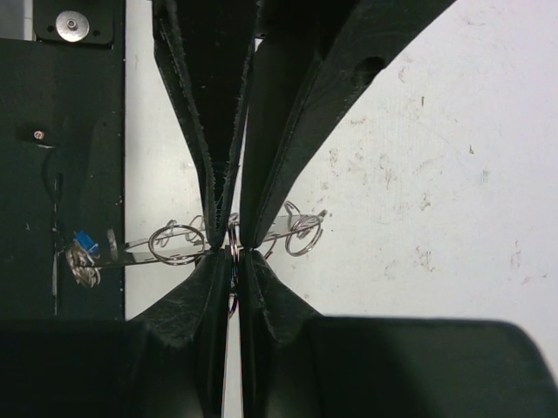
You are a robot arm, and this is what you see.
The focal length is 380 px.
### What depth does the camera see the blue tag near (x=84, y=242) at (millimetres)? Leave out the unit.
344

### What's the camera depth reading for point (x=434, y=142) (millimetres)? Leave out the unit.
484

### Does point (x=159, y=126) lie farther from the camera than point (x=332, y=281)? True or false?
False

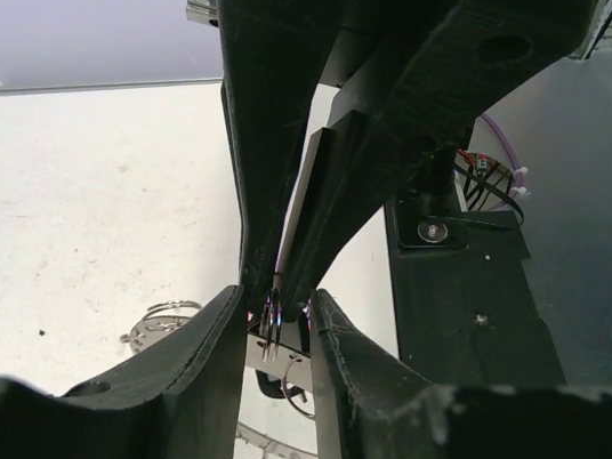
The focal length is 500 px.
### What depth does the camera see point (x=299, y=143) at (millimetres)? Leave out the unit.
111

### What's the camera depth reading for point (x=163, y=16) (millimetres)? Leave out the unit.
738

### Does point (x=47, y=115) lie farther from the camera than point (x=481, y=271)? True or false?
True

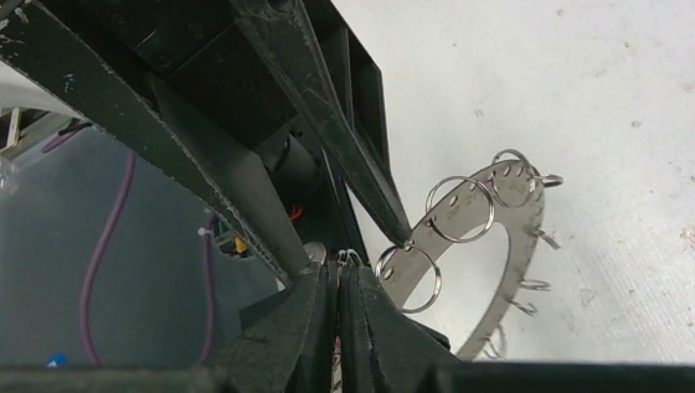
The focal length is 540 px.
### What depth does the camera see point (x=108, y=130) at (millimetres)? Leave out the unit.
162

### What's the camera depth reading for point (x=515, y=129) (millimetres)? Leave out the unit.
460

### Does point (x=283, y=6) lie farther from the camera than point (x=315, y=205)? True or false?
False

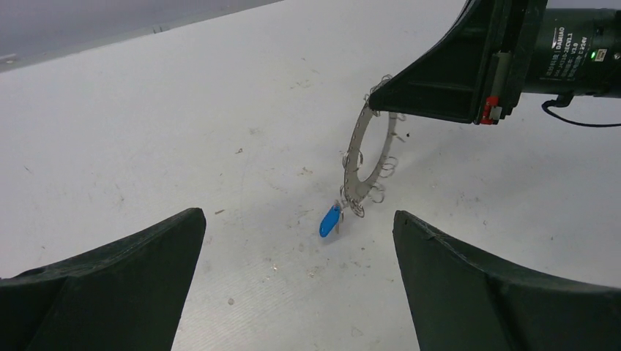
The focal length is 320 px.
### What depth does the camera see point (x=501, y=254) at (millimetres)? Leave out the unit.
401

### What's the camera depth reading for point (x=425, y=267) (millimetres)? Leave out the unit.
109

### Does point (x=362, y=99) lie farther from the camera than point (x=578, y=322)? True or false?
True

